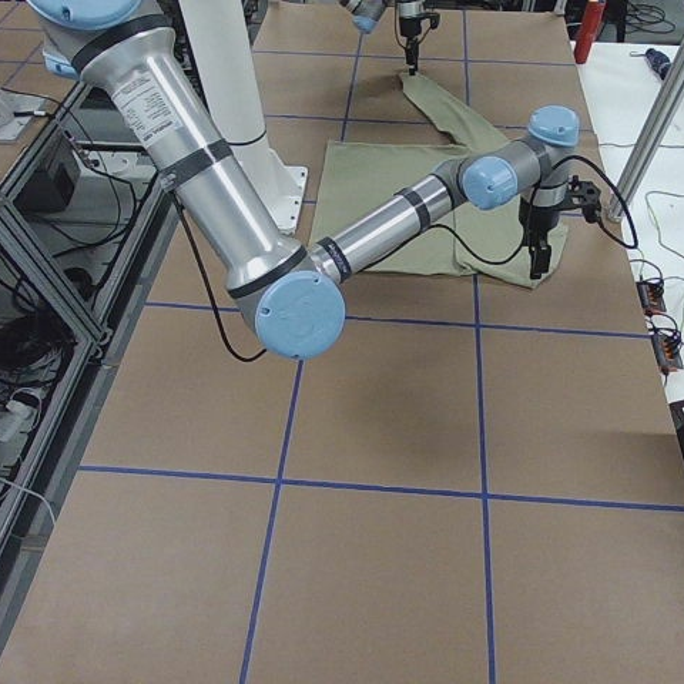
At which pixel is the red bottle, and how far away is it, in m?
(589, 30), 2.009 m
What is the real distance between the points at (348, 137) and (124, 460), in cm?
114.3
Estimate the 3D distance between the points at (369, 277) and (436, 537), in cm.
64.1
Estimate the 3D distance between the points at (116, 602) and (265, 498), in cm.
29.6
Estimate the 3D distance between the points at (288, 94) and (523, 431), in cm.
138.9
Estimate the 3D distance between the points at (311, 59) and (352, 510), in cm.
167.2
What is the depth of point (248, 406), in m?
1.118
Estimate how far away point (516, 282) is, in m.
1.310
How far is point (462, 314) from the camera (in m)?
1.261
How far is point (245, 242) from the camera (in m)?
0.639
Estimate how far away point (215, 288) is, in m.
1.305
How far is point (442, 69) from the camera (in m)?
1.906
